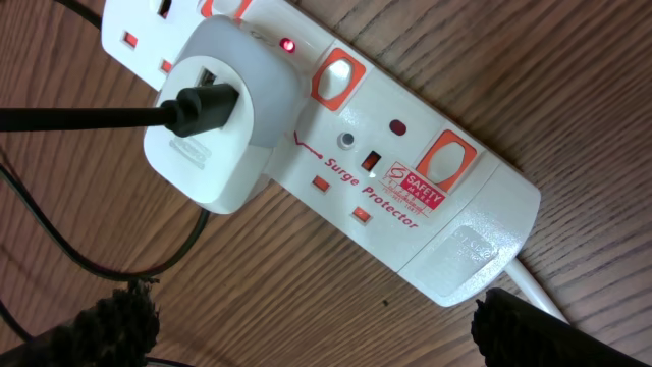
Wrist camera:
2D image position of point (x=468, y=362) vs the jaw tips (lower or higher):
lower
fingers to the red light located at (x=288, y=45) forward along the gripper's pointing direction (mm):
70
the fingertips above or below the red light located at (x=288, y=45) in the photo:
below
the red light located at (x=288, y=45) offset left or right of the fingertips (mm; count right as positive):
-14
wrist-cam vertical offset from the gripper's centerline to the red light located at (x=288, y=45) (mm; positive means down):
-66
